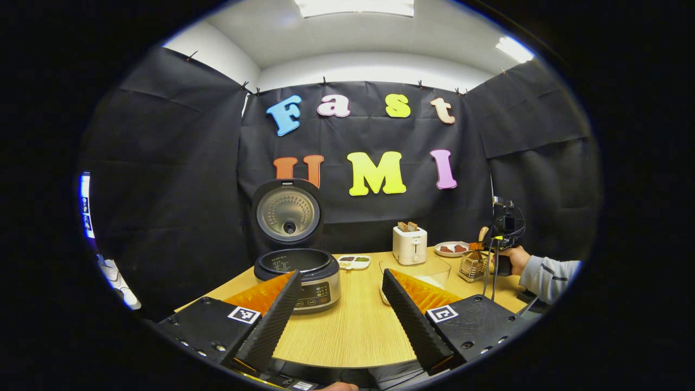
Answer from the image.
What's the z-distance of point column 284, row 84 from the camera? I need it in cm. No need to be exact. It's roughly 106 cm from the lens.
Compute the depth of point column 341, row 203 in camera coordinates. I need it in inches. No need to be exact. Somewhere near 39 in.
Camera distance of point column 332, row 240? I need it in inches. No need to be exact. About 39 in from the camera.
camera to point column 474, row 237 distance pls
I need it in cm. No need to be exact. It's about 85 cm away.
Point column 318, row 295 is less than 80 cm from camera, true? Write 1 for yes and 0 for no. 1
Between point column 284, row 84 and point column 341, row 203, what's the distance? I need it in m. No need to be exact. Roughly 1.19 m in a straight line.
